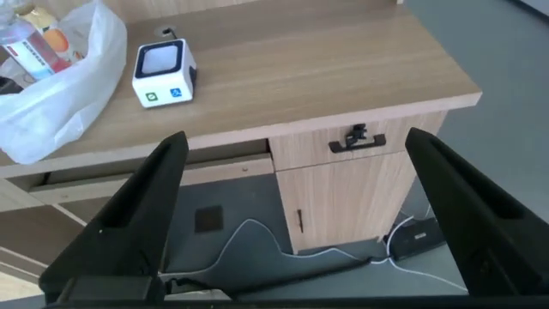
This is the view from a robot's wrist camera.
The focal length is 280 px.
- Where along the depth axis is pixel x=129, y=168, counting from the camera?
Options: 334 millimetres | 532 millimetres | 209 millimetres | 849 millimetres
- 532 millimetres
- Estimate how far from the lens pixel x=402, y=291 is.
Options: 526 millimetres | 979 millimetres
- 979 millimetres
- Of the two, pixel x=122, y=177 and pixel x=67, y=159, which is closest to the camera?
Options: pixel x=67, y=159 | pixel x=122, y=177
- pixel x=67, y=159
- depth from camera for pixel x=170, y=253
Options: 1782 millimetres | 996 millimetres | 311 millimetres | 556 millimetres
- 996 millimetres
